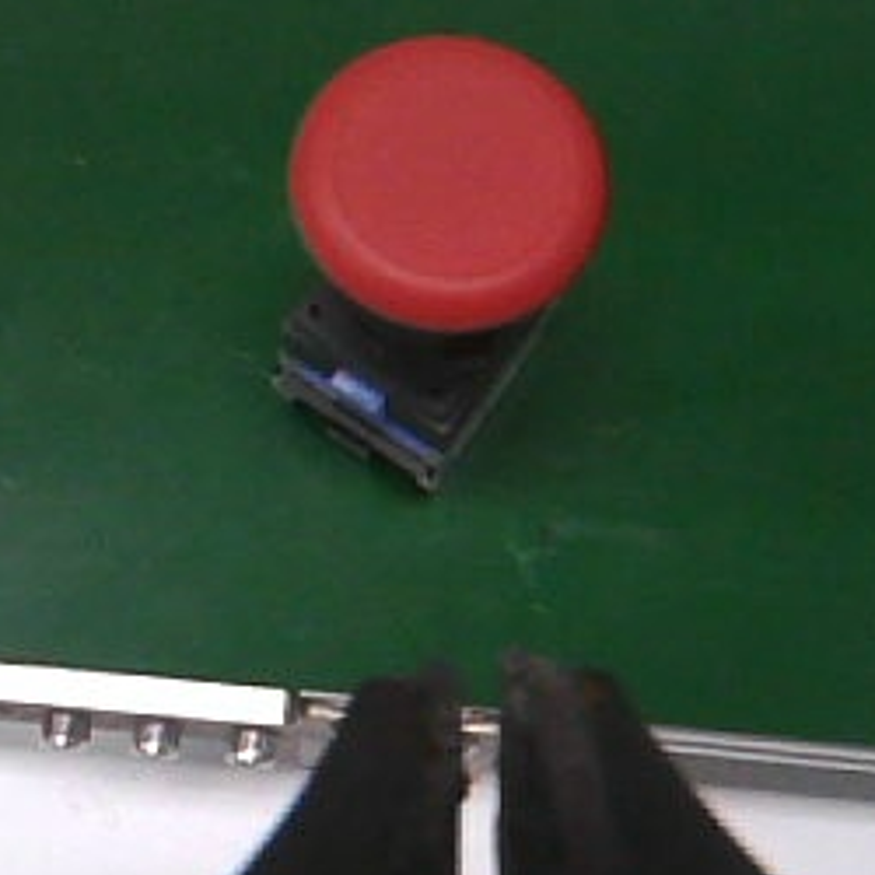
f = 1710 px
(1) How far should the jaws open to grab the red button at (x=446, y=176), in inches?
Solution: ~1.5 inches
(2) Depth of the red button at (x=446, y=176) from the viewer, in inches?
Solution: ~8.3 inches
